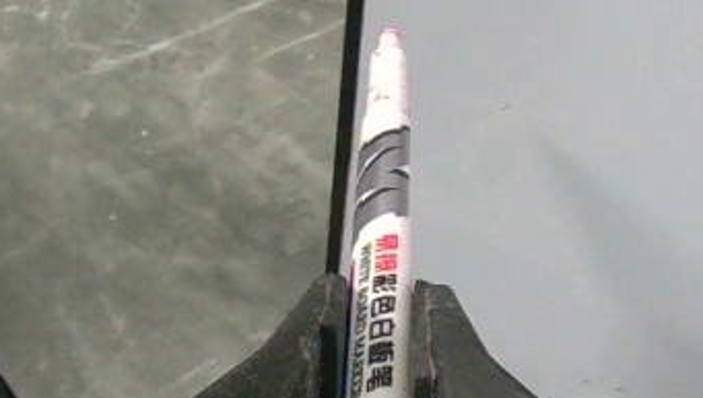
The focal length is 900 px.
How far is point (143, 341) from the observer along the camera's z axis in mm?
409

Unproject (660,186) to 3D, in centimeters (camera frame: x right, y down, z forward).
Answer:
(9.7, -0.4, 27.2)

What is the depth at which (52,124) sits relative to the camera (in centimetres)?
45.5

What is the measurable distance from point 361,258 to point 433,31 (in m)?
0.143

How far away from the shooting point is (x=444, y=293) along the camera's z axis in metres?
0.144

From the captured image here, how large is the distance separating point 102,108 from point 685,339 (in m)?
0.299

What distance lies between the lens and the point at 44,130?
0.455 m

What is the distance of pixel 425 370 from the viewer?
0.368 feet

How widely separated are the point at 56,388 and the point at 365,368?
31.3 cm

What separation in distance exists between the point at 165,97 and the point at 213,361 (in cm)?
13.6

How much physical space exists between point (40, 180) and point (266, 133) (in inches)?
4.42

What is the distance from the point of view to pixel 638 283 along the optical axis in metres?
0.293

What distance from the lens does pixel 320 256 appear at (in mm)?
411

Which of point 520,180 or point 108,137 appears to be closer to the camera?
point 520,180

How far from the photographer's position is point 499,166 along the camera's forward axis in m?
0.289

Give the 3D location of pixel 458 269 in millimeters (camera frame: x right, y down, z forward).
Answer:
(39, 25, 318)

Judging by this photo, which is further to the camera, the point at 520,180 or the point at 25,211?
the point at 25,211

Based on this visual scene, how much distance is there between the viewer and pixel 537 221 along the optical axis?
29.5 cm

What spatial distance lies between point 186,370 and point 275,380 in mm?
306

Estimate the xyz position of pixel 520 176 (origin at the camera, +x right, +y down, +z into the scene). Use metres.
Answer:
(0.055, -0.007, 0.289)
